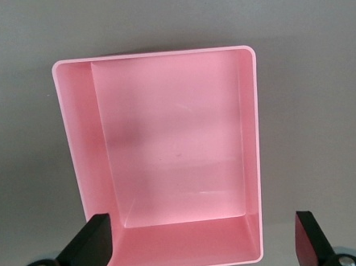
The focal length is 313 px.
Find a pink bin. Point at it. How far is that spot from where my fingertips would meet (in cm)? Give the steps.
Where the fingertips would meet: at (203, 217), depth ≈ 16.4 cm
Pink bin: at (73, 127), depth ≈ 40.3 cm
Ahead = object depth − fingertip depth = 40.3 − 16.4 = 23.9 cm
Right of the fingertips ≈ -18.4 cm
Down from the fingertips ≈ -2.9 cm
Distance = √(ahead² + right² + down²) = √(23.9² + (-18.4)² + (-2.9)²) = 30.3 cm
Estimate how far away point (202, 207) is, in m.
0.545
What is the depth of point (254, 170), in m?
0.452
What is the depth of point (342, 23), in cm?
47.2
